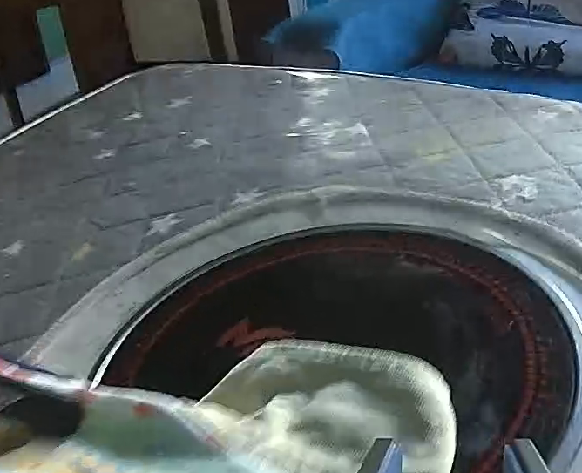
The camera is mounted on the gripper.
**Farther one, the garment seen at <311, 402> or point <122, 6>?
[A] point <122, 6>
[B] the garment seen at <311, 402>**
[A]

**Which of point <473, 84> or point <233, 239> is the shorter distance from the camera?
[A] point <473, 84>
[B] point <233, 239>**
[B]

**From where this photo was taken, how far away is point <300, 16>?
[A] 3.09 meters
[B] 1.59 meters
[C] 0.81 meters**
[B]

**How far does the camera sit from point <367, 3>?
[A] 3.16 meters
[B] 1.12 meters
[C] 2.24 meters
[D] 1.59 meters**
[D]

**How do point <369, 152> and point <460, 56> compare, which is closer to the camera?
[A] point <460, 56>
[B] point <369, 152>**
[B]

